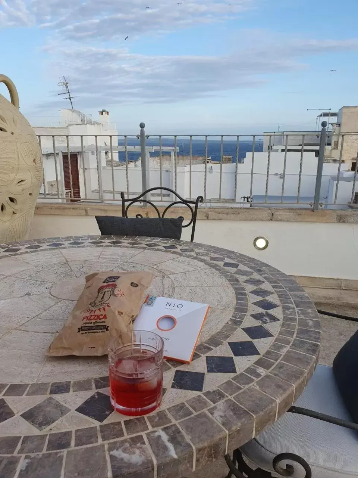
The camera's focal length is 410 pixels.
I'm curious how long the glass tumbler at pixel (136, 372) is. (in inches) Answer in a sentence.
The estimate for the length of the glass tumbler at pixel (136, 372) is 4.6 inches.
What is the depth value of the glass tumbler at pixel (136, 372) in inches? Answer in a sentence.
Judging by eye, the glass tumbler at pixel (136, 372) is 22.2 inches from the camera.
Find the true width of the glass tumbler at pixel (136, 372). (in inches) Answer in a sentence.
The width of the glass tumbler at pixel (136, 372) is 2.8 inches.
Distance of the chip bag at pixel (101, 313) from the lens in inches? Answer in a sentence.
The chip bag at pixel (101, 313) has a depth from the camera of 25.2 inches.
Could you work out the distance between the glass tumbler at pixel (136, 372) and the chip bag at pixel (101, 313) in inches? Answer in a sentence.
The glass tumbler at pixel (136, 372) and the chip bag at pixel (101, 313) sit about 4.7 inches from each other.
